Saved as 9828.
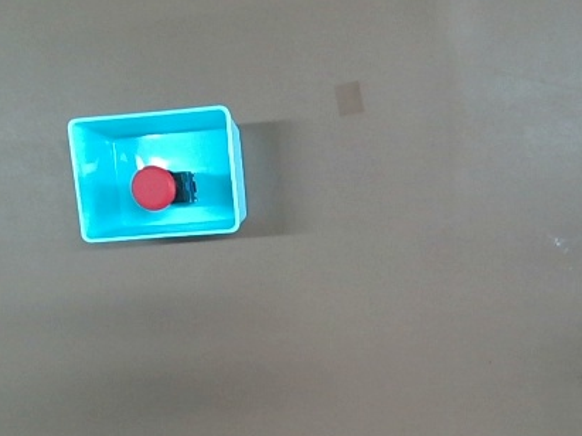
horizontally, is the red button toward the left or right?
Left.
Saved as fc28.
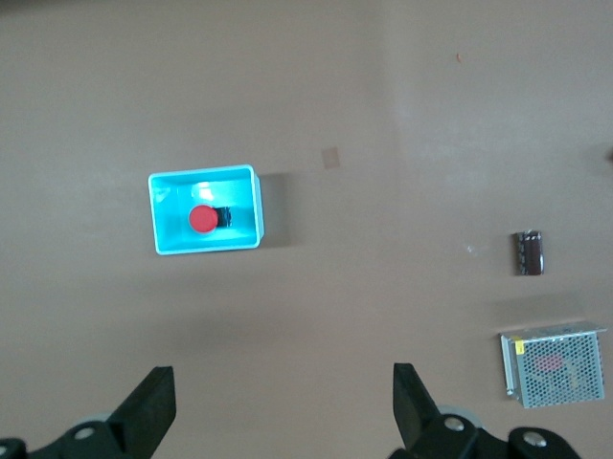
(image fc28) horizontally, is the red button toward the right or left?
Left.
